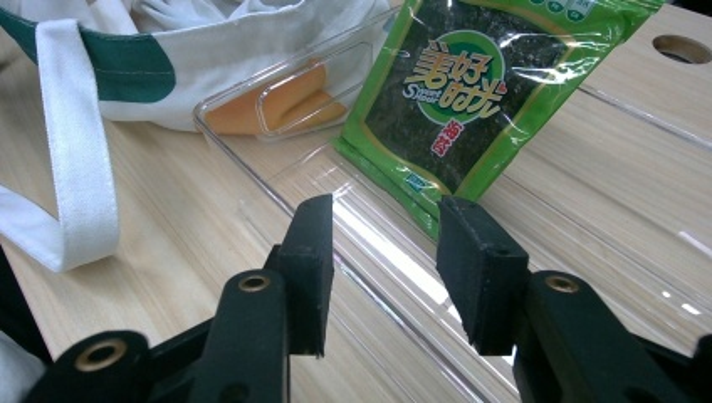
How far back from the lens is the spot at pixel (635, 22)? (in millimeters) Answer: ~150mm
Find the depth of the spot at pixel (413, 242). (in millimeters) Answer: ~217mm
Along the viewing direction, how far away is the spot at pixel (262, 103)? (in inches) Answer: ~8.9in
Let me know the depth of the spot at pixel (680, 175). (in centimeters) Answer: ~24.7cm
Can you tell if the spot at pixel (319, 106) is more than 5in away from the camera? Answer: Yep
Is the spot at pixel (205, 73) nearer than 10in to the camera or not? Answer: Yep
